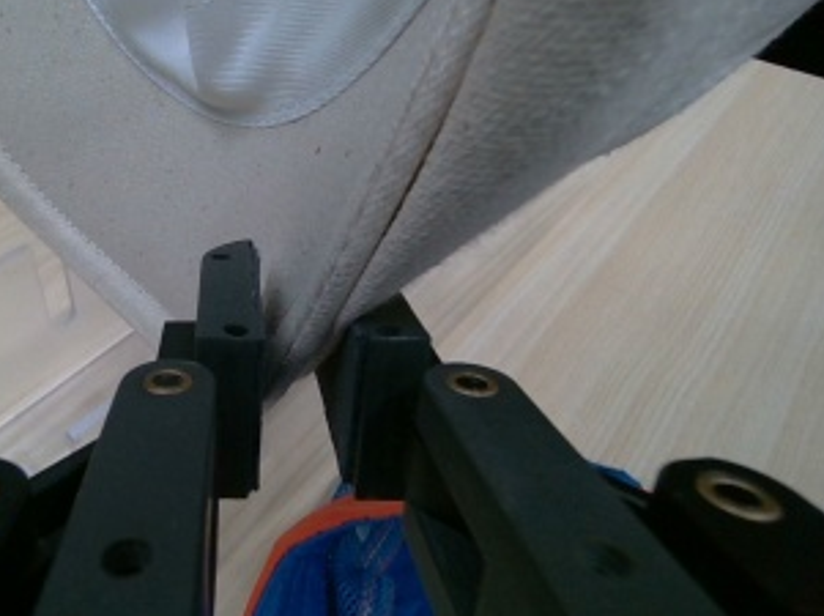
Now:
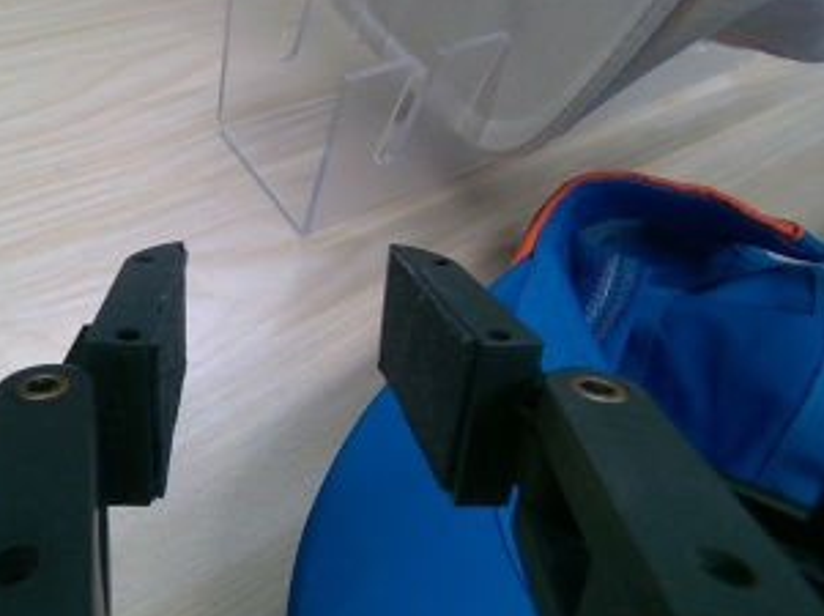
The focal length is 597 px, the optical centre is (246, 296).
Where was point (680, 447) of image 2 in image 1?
on the gripper
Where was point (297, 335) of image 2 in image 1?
out of view
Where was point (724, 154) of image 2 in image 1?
[517, 303]
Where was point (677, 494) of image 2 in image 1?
on the gripper
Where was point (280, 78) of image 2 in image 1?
out of view
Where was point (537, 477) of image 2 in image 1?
on the gripper
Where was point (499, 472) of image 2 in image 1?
on the gripper
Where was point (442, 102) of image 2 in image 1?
hidden
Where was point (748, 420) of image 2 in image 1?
out of view
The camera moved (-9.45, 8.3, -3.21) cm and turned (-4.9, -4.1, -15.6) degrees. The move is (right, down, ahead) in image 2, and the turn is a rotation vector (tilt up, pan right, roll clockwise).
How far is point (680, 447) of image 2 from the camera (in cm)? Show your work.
Same point in image 1: it moves with the camera, so can't triangulate
Estimated depth ≈ 6.2 cm
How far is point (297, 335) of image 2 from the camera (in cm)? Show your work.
Same point in image 1: out of view, so can't triangulate
Estimated depth ≈ 19.5 cm
